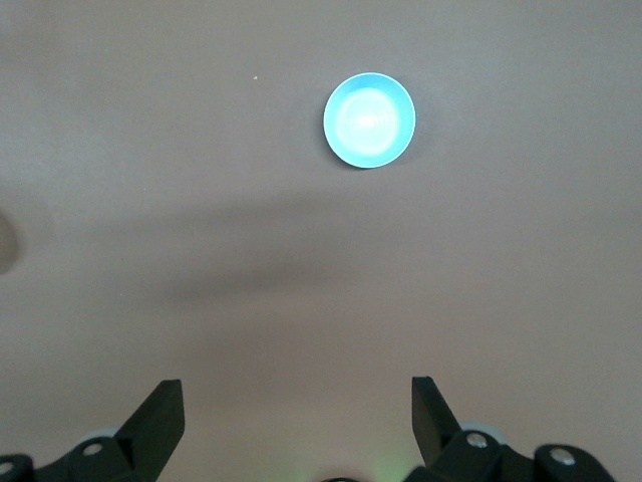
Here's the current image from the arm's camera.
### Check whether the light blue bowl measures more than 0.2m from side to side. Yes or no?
no

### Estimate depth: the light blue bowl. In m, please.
0.535m

